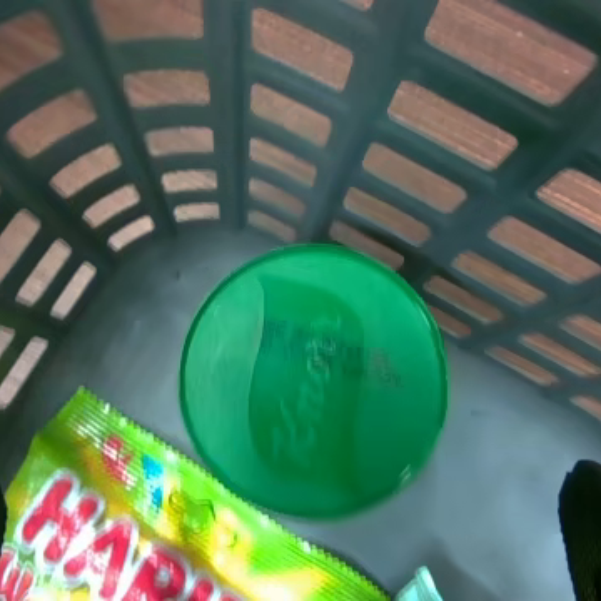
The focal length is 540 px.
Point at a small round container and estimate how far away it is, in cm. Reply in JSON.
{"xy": [314, 368], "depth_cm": 13.1}
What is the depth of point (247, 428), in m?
0.129
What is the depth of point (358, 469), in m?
0.126
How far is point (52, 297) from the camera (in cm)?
18.5
